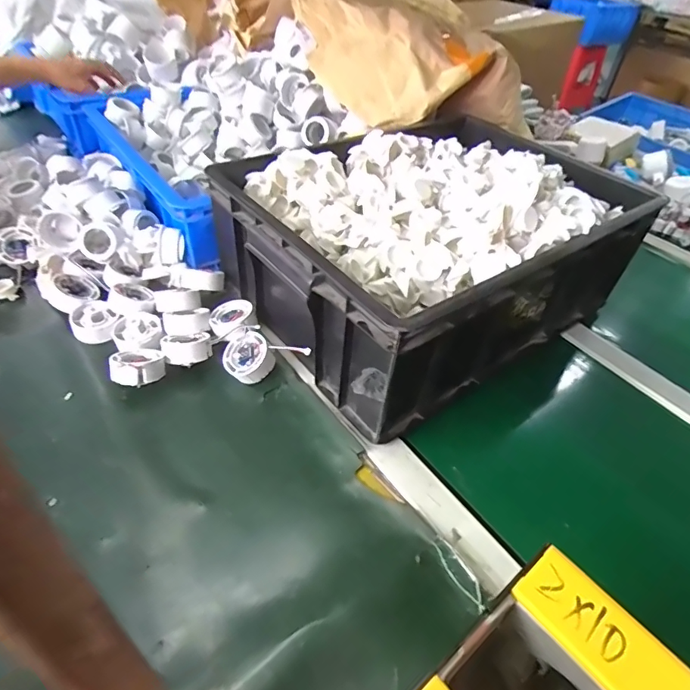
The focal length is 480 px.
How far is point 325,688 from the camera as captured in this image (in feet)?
1.138

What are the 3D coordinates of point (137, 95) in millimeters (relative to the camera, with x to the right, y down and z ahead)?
(-363, -436, 830)

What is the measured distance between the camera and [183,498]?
43.7 cm

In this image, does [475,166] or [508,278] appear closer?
[508,278]

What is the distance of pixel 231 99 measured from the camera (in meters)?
0.795

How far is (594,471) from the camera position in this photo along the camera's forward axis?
52.4 cm

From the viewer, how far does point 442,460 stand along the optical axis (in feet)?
1.618

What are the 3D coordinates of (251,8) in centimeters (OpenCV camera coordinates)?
(-17.7, -63.6, 89.8)

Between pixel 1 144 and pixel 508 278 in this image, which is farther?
pixel 1 144

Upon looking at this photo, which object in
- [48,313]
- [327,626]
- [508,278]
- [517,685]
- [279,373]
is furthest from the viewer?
[48,313]

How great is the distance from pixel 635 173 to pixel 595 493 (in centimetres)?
87.5

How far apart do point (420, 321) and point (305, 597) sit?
243 mm

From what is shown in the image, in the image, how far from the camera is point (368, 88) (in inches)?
29.19

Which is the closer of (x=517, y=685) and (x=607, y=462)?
(x=517, y=685)

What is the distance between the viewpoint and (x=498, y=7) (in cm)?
212.8

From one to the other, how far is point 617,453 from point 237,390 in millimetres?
432

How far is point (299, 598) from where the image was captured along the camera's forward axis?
0.386 meters

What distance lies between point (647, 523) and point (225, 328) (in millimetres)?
509

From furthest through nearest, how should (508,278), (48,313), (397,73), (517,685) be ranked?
(397,73) → (48,313) → (508,278) → (517,685)

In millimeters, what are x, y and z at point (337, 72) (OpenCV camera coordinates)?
(-12, -428, 745)

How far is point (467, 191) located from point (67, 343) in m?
0.515

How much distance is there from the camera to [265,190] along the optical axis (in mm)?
563

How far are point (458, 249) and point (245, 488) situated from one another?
32.4 centimetres
